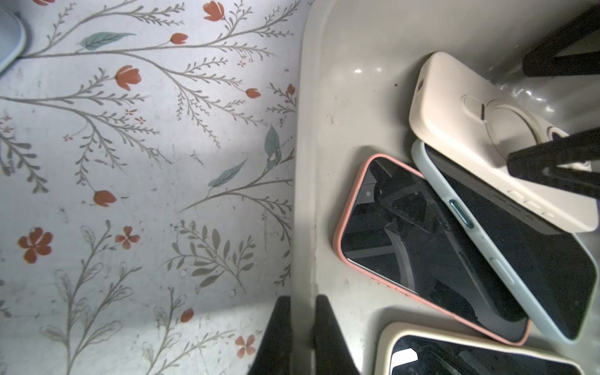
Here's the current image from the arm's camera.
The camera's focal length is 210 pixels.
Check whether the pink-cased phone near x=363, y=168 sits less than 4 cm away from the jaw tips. no
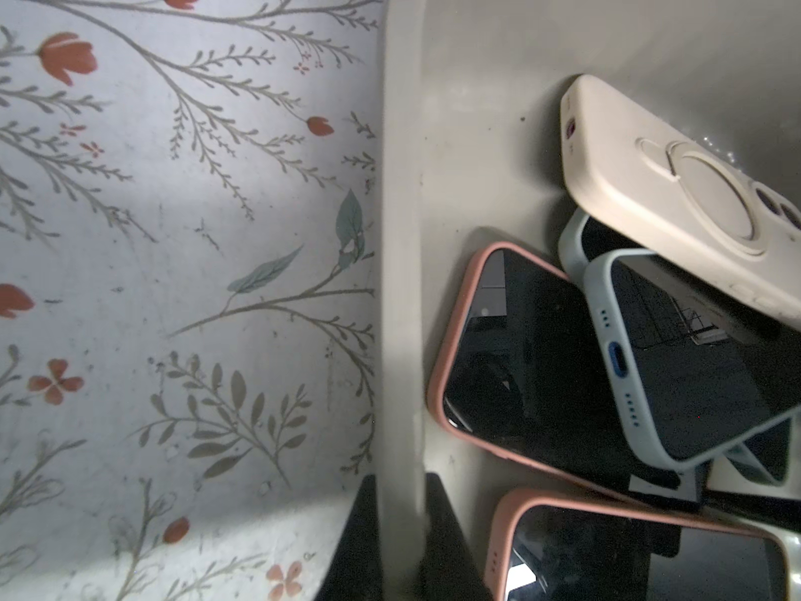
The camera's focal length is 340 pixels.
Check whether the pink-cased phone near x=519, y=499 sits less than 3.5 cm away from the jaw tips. no
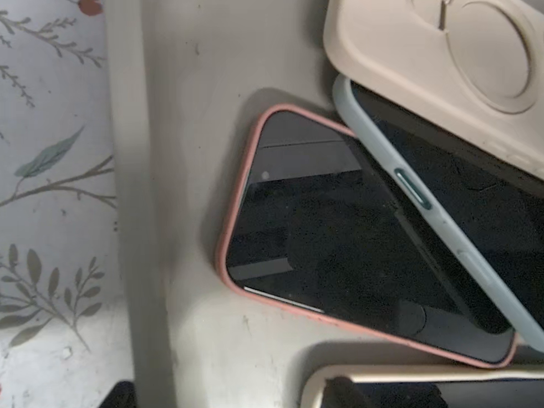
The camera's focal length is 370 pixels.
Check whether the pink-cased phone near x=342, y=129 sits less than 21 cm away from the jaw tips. yes
